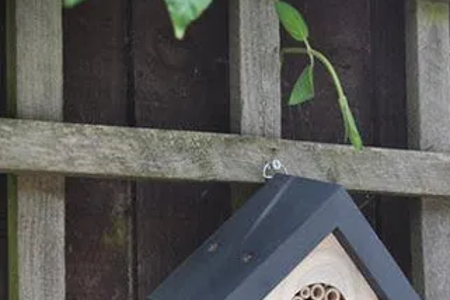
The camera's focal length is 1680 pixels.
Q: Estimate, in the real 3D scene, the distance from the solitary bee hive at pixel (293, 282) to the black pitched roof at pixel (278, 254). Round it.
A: Around 3 centimetres.
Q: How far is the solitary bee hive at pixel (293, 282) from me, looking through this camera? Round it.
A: Close to 112 centimetres.
